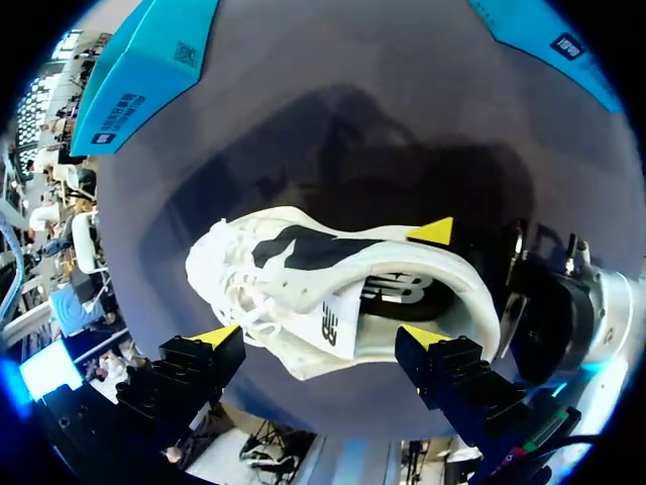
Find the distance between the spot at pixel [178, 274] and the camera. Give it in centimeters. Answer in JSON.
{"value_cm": 29.3}

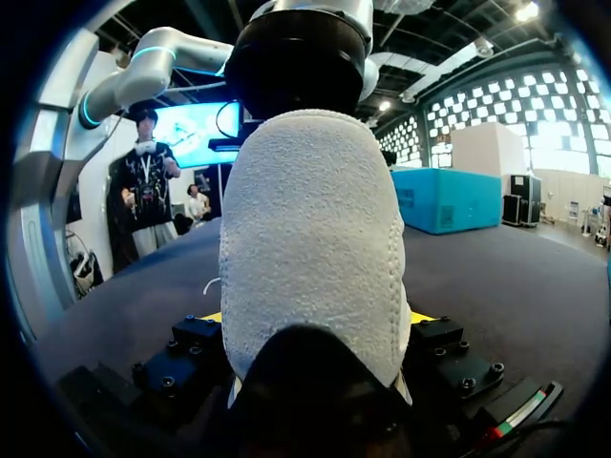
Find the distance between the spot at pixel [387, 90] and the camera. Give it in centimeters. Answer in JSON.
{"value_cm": 533.0}

